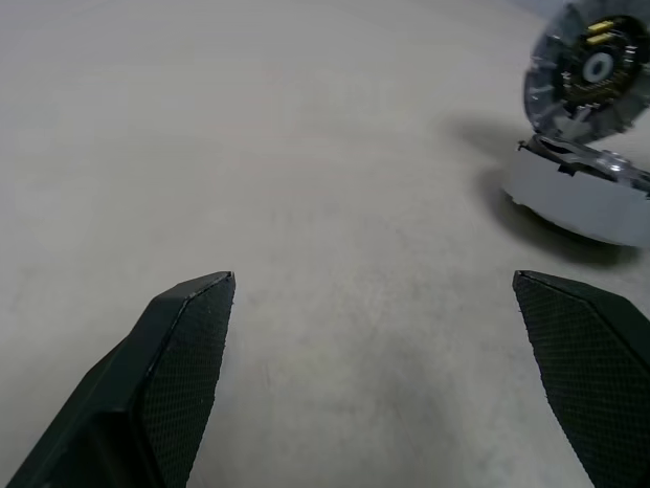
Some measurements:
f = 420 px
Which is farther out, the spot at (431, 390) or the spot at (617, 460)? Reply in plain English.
Comparing how far the spot at (431, 390) and the spot at (617, 460) are from the camera, the farther is the spot at (431, 390).
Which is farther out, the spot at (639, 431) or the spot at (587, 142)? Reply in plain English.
Comparing how far the spot at (639, 431) and the spot at (587, 142) are from the camera, the farther is the spot at (587, 142).
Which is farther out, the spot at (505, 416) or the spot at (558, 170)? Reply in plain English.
Comparing how far the spot at (505, 416) and the spot at (558, 170) are from the camera, the farther is the spot at (558, 170).
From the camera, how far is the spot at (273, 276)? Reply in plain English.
The range from the camera to the spot at (273, 276) is 0.154 meters.
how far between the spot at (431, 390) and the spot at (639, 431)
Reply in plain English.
Straight-line distance, the spot at (431, 390) to the spot at (639, 431): 0.072 meters.
